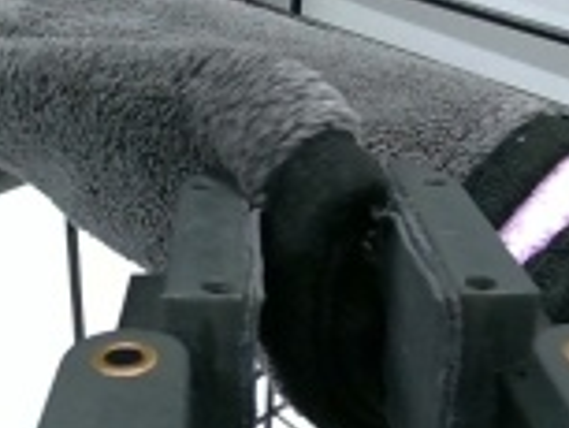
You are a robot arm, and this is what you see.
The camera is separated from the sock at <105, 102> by 5.0 in.
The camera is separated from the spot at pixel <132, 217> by 5.3 in.
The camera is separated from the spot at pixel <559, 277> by 3.9 in.
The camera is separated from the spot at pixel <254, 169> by 3.9 in.
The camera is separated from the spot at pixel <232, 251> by 3.3 in.
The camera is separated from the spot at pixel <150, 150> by 4.8 in.
